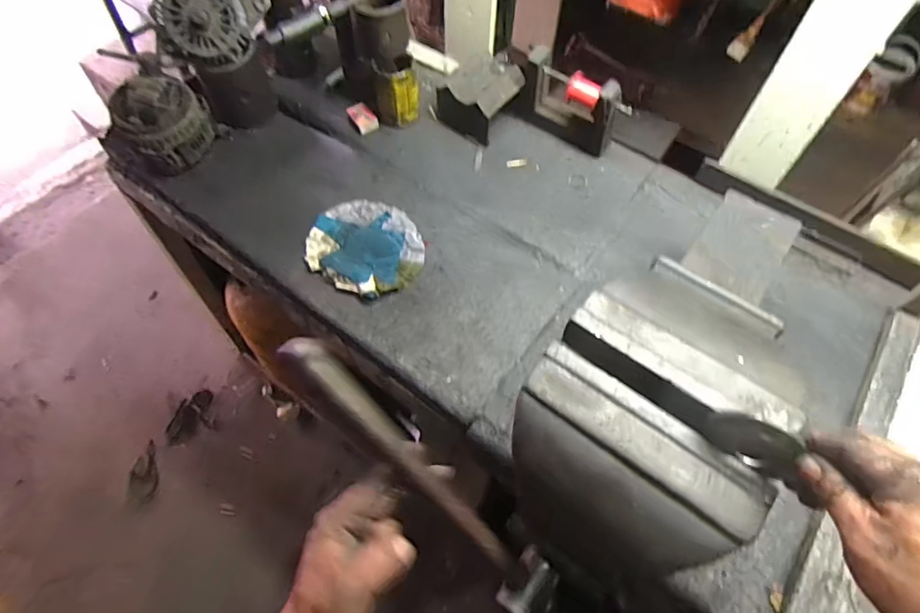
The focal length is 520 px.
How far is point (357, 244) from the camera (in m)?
0.831
